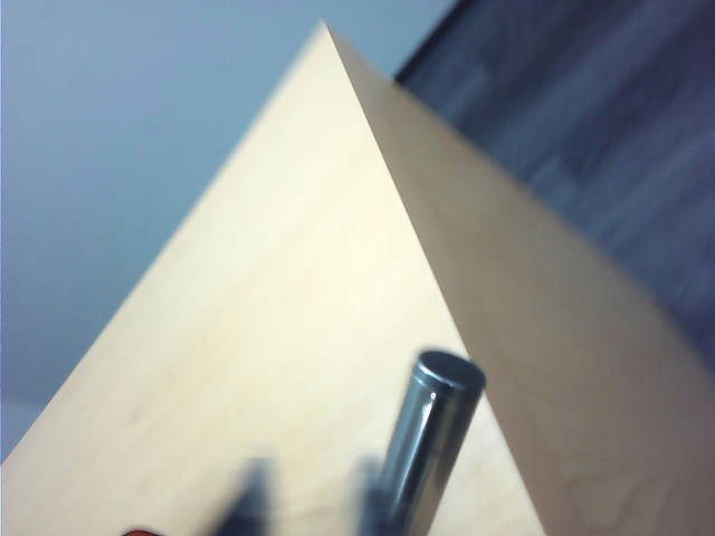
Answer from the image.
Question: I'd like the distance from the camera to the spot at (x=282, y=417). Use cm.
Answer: About 30.6cm.

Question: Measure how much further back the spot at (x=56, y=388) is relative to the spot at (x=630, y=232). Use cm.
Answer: About 135.8cm.

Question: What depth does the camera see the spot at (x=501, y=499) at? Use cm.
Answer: About 18.7cm.

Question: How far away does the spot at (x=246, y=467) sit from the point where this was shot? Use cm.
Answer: About 31.5cm.

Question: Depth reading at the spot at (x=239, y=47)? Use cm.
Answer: About 153.3cm.

